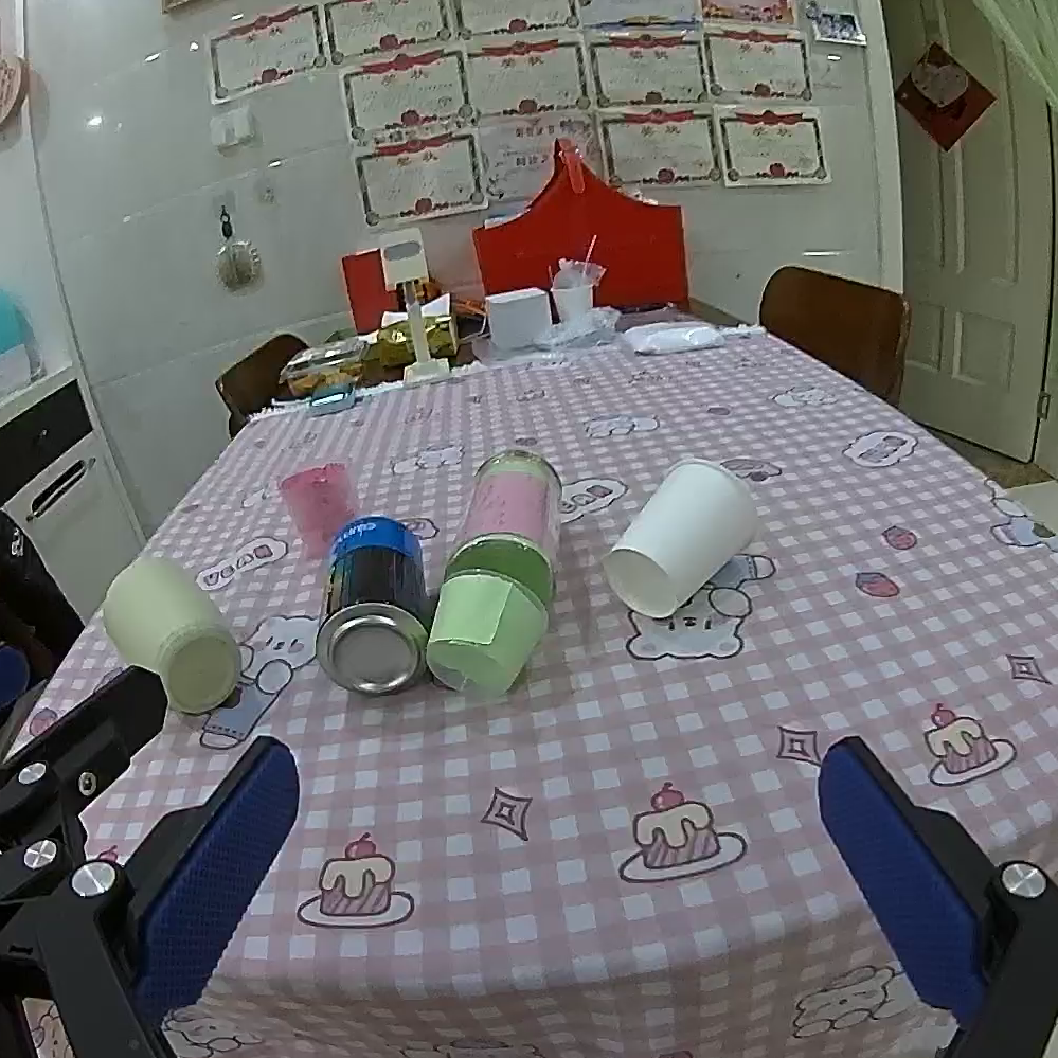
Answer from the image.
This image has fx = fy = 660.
If only the left half of the picture were kept, would the white cup located at x=696, y=523 be cropped out? Format: JSON -> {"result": "yes"}
To tow the white cup located at x=696, y=523 over to the pink cup located at x=320, y=495, which way should the robot drag it, right or left? Format: JSON -> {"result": "left"}
